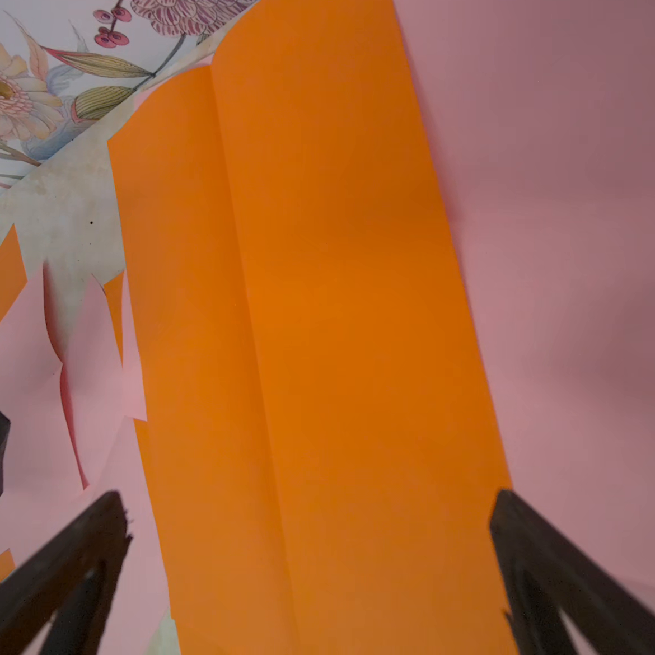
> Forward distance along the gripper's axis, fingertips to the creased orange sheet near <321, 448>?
61 millimetres along the approach axis.
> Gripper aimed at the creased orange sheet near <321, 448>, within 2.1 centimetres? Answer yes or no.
No.
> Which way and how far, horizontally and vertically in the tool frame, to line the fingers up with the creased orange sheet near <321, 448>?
Move 5 millimetres right and 40 millimetres down.
